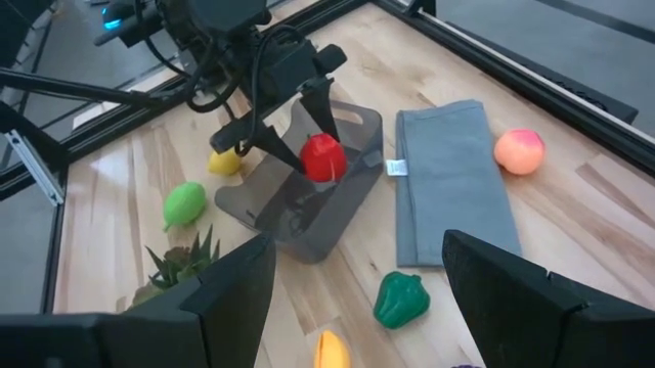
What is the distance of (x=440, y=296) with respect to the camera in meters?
0.337

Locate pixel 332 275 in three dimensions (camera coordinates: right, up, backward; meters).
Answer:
(0.004, -0.104, -0.383)

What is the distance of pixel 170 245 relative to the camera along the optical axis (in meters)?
0.476

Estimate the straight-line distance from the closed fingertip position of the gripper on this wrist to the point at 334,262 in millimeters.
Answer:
291

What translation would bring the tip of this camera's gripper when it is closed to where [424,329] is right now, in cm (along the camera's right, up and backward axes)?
(8.3, -12.4, -21.6)

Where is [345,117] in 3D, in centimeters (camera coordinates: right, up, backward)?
(2.2, 9.0, -44.0)

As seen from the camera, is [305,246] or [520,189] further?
[520,189]

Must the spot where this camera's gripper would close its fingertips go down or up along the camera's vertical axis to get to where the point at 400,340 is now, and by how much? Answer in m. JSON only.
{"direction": "down", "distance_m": 0.134}

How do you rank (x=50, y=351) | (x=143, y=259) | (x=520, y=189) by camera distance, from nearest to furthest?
1. (x=50, y=351)
2. (x=520, y=189)
3. (x=143, y=259)

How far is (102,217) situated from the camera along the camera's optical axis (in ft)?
1.812

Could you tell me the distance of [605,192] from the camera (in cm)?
35.2

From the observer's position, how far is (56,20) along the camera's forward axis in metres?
3.988

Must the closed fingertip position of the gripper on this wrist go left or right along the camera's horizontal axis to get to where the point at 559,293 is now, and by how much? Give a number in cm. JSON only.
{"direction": "right", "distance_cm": 3.4}

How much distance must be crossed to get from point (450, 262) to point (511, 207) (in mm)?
319

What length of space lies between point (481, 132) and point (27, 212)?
0.793 meters

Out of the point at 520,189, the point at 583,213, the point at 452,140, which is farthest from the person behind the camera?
the point at 452,140

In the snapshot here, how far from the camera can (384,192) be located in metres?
0.428

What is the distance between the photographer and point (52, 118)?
2.592 meters

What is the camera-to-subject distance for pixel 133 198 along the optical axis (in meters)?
0.558

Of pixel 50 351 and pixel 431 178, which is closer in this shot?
pixel 50 351

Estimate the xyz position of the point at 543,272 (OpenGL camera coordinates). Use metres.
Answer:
(0.048, -0.019, -0.073)

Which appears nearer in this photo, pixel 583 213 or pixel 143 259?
pixel 583 213

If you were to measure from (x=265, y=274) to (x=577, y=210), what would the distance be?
0.382 meters

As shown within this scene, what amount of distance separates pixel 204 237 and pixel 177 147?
0.733ft

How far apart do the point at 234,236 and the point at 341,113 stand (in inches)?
8.65

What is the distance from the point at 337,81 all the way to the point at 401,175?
24.8 cm

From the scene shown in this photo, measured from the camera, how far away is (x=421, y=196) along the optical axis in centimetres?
39.8
